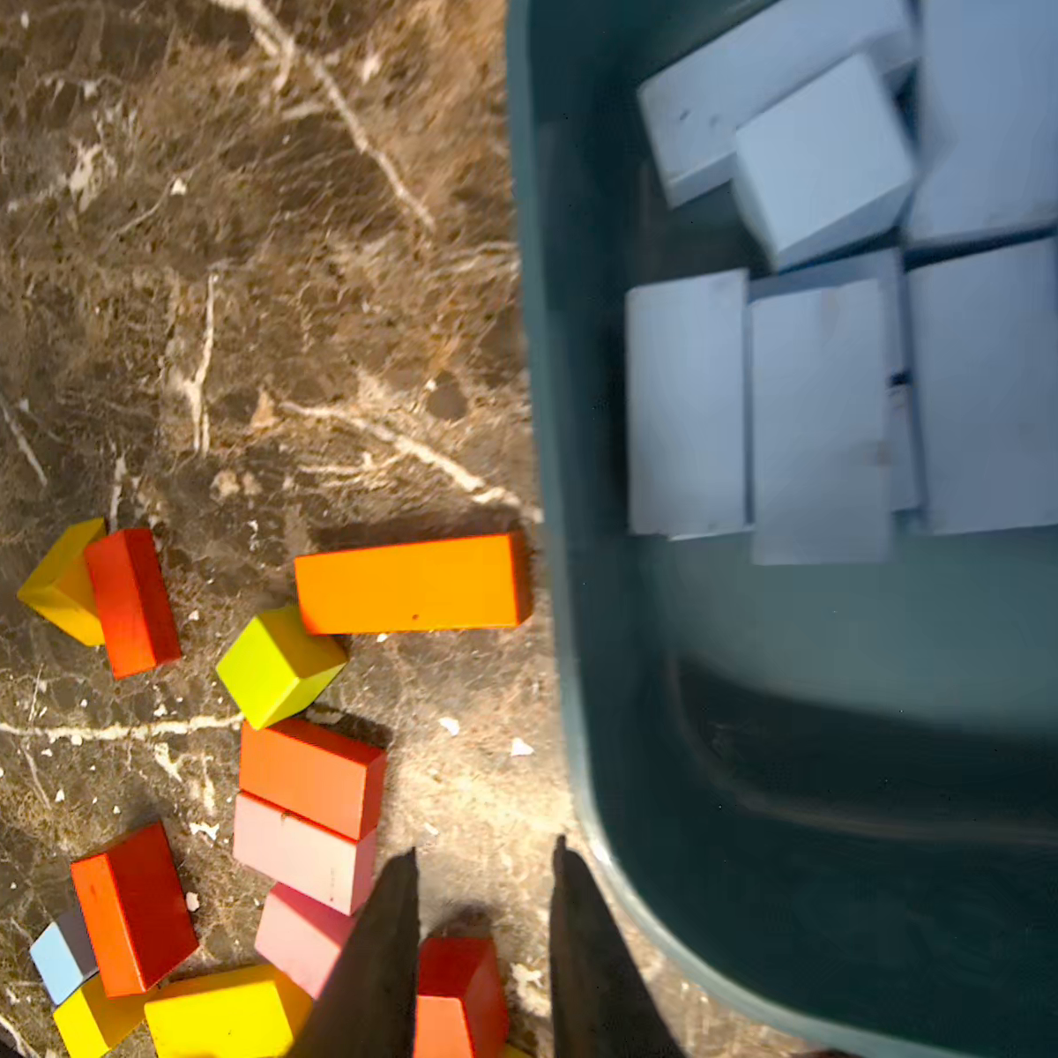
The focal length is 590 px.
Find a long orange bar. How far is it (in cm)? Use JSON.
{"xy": [438, 585], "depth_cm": 20.5}
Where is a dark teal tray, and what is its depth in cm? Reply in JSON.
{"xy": [949, 784], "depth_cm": 15.9}
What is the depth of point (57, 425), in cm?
30.1
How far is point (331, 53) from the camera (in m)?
0.22
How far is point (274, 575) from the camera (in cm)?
25.1
